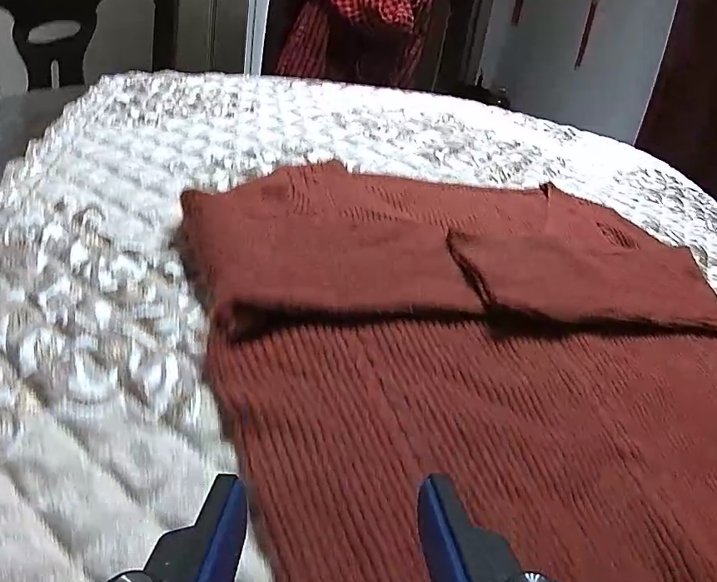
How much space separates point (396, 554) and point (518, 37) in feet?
11.685

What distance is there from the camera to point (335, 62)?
3.434 feet

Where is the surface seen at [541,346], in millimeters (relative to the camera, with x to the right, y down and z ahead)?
(92, 26, 245)

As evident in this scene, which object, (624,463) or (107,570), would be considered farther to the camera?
(624,463)

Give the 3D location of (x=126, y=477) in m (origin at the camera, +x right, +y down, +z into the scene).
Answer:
(-0.082, 0.064, 0.158)

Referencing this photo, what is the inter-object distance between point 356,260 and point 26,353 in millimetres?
173

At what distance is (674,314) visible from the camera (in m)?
0.289

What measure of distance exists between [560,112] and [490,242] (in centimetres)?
280.5

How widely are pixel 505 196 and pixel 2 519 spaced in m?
0.391

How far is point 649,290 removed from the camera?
31.3cm

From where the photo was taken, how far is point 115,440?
0.555ft

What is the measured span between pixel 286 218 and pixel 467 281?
109 millimetres

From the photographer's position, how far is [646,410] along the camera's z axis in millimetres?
219

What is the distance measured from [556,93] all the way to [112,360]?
3.047 metres

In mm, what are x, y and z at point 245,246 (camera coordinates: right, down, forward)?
(-57, -23, 258)

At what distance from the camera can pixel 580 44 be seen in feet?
7.963

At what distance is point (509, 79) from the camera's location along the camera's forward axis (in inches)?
125.86

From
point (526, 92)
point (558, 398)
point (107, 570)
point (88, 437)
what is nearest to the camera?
point (107, 570)

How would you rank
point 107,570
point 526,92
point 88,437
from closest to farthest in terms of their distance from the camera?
1. point 107,570
2. point 88,437
3. point 526,92

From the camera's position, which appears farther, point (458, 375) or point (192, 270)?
point (192, 270)

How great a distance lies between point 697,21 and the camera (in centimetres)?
187.8

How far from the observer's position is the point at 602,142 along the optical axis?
677mm
